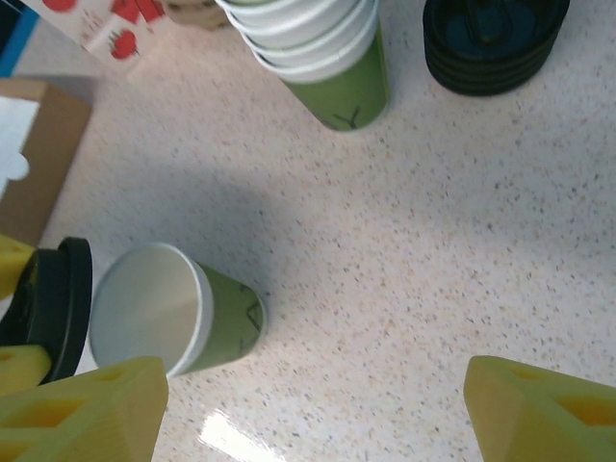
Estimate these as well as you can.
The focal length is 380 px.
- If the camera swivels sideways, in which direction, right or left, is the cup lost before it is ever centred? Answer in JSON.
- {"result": "right"}
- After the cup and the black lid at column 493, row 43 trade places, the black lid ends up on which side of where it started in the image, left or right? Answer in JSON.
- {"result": "left"}
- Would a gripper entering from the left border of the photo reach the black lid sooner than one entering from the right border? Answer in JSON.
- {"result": "no"}
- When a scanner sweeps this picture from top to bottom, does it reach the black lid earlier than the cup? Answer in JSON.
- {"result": "yes"}
